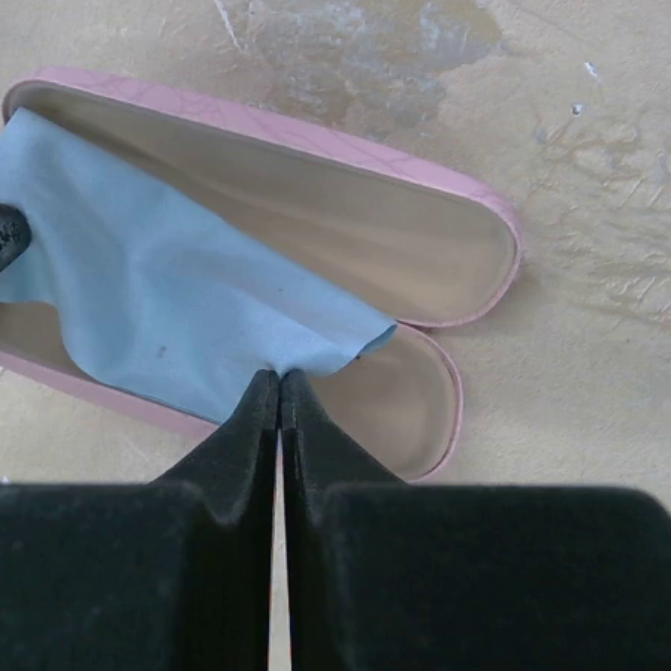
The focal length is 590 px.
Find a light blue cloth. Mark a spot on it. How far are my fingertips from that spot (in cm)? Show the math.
Where the fingertips would meet: pixel (280, 382), depth ≈ 15.0 cm
Light blue cloth: pixel (177, 305), depth ≈ 15.6 cm
Forward = object depth − fingertip depth = 15.6 − 15.0 = 0.6 cm
Right of the fingertips ≈ -2.7 cm
Down from the fingertips ≈ -2.0 cm
Distance = √(forward² + right² + down²) = √(0.6² + (-2.7)² + (-2.0)²) = 3.4 cm
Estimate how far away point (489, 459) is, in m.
0.206
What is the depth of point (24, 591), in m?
0.031
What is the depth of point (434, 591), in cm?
3.1
